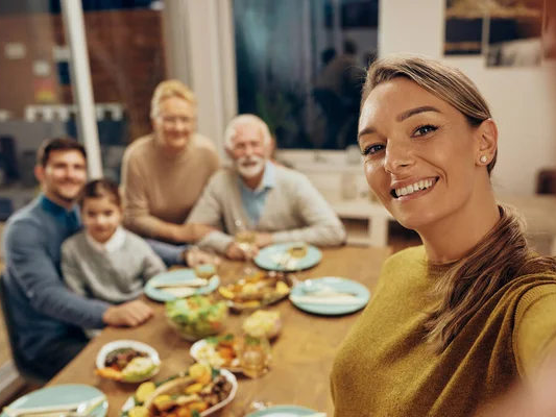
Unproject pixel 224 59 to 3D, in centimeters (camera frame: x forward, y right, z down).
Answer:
(423, -43, -120)

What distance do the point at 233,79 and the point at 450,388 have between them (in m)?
3.83

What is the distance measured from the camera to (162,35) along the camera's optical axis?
4.13 meters

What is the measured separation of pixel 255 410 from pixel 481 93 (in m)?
0.84

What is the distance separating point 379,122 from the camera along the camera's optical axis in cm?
81

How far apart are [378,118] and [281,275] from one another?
1132mm

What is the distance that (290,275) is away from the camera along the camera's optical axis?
6.42 ft

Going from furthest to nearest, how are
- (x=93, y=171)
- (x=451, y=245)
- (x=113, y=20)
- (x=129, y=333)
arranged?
(x=113, y=20)
(x=93, y=171)
(x=129, y=333)
(x=451, y=245)

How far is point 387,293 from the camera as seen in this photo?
103 centimetres

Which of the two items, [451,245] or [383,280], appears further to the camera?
[383,280]

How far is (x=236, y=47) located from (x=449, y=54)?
167cm

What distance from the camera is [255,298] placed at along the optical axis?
5.67ft

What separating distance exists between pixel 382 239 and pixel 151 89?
2.14 meters

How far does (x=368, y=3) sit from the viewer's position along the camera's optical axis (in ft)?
12.7

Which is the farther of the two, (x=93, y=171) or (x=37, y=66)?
(x=37, y=66)

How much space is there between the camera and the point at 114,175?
12.9 feet

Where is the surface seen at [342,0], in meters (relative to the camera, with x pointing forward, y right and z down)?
(3.96, 0.49, -1.58)

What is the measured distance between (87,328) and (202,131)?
257 cm

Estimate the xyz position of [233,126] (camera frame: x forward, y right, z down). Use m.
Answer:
(2.66, -0.23, -0.42)

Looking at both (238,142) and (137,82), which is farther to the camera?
(137,82)

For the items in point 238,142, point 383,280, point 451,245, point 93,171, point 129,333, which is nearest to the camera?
point 451,245

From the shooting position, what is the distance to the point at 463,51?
3.56 meters

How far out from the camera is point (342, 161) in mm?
4169
